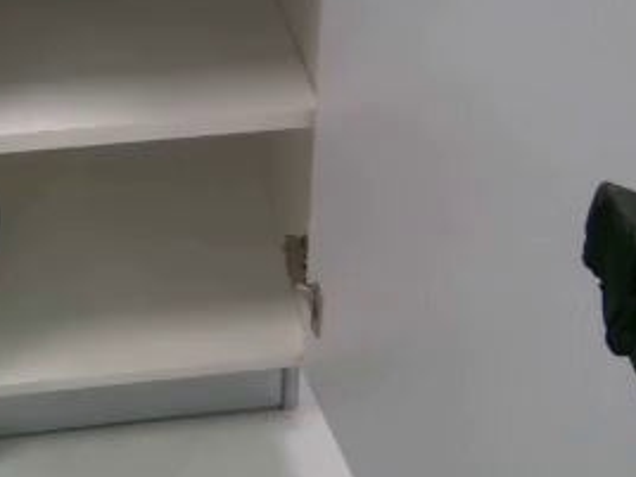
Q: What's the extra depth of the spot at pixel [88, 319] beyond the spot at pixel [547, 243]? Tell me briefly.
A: Something like 0.419 metres.
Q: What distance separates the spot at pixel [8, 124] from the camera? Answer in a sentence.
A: I'd say 0.567 metres.
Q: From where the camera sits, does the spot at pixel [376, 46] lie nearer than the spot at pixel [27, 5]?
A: yep
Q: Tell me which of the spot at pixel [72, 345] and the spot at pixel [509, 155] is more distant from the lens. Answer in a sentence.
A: The spot at pixel [72, 345] lies farther out.
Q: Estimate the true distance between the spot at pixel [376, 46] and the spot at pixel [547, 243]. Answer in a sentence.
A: They're about 0.191 metres apart.
